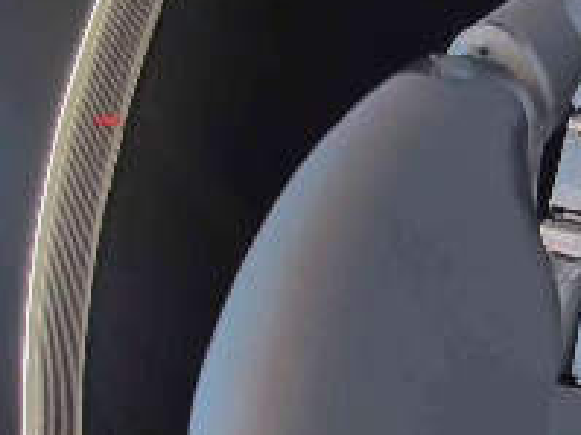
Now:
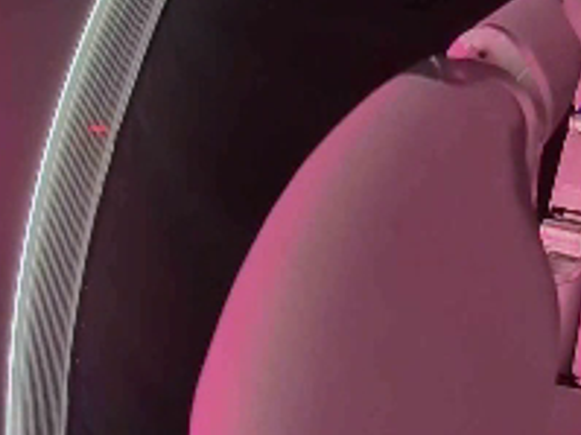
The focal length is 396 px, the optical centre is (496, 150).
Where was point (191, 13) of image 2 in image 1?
[195, 0]
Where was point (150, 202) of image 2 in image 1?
[161, 190]
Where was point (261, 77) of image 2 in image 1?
[268, 57]
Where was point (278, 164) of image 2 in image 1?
[288, 142]
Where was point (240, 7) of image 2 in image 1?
out of view
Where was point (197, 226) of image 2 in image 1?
[208, 209]
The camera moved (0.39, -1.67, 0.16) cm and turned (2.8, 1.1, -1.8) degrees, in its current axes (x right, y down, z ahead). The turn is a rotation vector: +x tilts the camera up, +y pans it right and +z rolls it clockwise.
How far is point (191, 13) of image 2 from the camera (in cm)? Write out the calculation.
Same point in image 1: (195, 0)
Lens distortion: too large to triangulate
Depth ≈ 119.6 cm
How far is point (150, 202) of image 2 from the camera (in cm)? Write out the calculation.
Same point in image 1: (161, 190)
Lens distortion: too large to triangulate
Depth ≈ 100.2 cm
